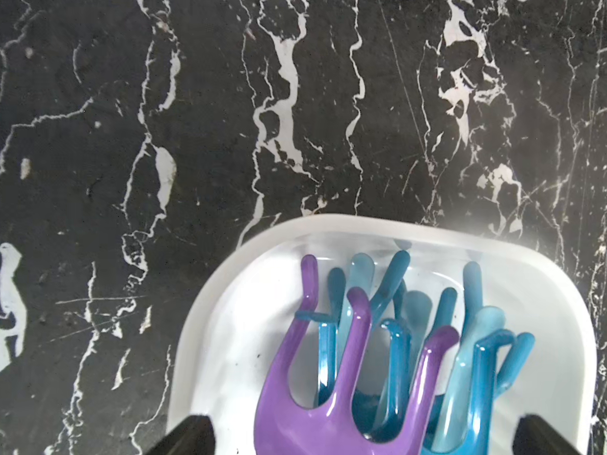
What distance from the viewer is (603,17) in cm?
18.8

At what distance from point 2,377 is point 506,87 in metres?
0.28

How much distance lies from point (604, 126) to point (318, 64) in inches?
7.23

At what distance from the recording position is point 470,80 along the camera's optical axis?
0.18 m

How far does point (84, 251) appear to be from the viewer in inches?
6.71

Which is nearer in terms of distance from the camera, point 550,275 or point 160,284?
point 550,275

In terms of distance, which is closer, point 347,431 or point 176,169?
point 347,431

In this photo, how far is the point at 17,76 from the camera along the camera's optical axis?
169 mm

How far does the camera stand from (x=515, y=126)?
0.604 ft

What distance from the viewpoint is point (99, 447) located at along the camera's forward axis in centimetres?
17.1

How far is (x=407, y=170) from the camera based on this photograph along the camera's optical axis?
180 millimetres

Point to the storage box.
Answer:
[417, 230]

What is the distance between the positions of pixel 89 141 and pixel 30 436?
0.401ft

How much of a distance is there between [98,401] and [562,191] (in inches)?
10.52

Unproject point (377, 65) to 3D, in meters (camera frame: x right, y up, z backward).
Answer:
(0.040, 0.080, -0.179)

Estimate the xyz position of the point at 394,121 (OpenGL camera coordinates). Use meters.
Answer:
(0.050, 0.054, -0.179)

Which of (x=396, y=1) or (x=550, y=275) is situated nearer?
(x=550, y=275)

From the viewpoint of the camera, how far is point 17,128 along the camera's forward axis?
16.9 centimetres
